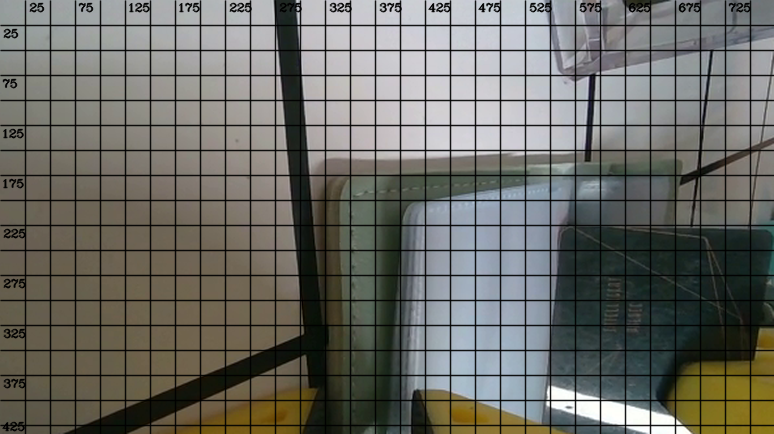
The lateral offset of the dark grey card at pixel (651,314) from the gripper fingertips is 7.4 centimetres to the right.
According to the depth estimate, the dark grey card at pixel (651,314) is 13.3 centimetres from the camera.
